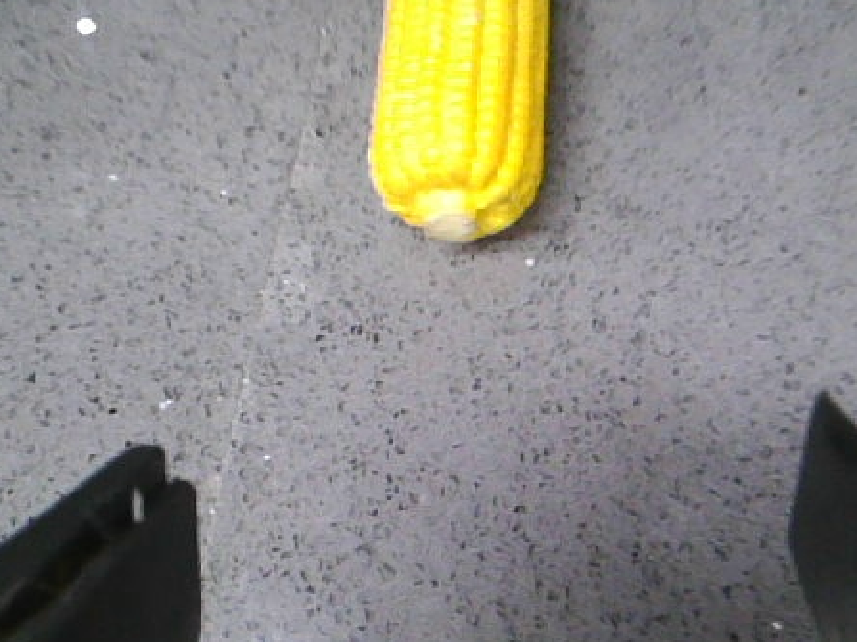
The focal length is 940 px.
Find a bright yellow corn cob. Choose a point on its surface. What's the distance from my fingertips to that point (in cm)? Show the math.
Where the fingertips would meet: pixel (495, 506), depth ≈ 11.7 cm
Bright yellow corn cob: pixel (459, 135), depth ≈ 24.2 cm
Ahead = object depth − fingertip depth = 24.2 − 11.7 = 12.5 cm
Right of the fingertips ≈ -0.6 cm
Down from the fingertips ≈ -6.1 cm
Distance = √(ahead² + right² + down²) = √(12.5² + (-0.6)² + (-6.1)²) = 13.9 cm
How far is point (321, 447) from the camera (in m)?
0.261
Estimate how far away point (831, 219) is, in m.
0.282
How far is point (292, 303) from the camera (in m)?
0.277
